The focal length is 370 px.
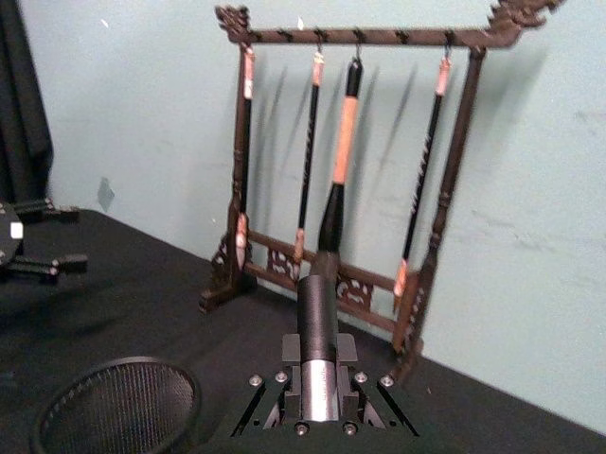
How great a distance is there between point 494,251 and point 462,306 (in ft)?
0.234

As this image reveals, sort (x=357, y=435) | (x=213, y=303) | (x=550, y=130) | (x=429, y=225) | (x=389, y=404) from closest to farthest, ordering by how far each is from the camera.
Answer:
(x=357, y=435), (x=389, y=404), (x=550, y=130), (x=429, y=225), (x=213, y=303)

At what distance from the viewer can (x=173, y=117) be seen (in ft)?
1.989

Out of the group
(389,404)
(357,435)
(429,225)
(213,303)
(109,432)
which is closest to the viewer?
(357,435)

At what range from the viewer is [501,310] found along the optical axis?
37.6 centimetres

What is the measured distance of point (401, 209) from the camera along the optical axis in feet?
1.364

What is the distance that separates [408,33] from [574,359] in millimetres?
335

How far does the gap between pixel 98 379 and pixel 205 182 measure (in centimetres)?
39.4

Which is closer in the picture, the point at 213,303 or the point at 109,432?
the point at 109,432

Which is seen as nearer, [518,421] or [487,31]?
[487,31]

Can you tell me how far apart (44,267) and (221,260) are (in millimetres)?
198

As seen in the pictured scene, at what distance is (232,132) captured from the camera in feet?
1.773

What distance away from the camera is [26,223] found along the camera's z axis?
0.376 meters

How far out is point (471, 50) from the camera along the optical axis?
29.6cm

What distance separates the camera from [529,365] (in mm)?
371

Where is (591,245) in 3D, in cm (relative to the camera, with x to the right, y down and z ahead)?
(25.3, 1.6, 32.2)

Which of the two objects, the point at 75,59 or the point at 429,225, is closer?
the point at 429,225

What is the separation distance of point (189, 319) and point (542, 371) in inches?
15.42

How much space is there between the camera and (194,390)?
0.760 ft

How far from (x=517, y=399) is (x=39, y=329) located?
525 millimetres

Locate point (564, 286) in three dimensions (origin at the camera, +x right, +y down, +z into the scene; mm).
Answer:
(243, 54, 340)

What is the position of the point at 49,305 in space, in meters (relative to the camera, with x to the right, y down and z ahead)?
(-0.317, 0.098, 0.466)

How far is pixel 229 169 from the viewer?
560 mm
